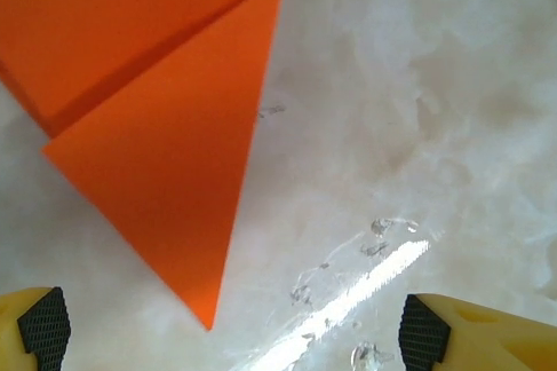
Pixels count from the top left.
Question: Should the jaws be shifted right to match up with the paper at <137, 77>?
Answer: no

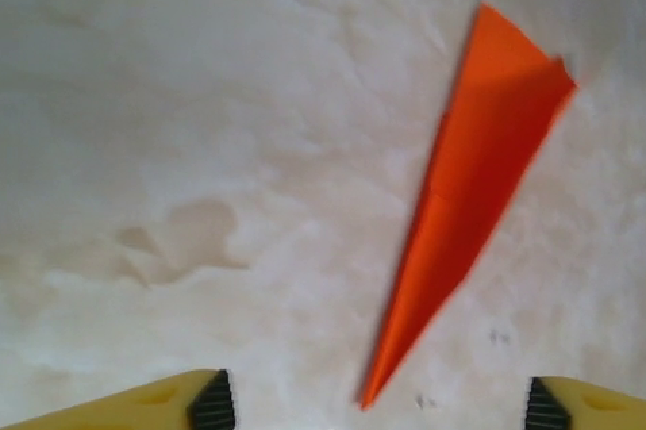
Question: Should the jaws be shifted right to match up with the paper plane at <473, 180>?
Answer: yes

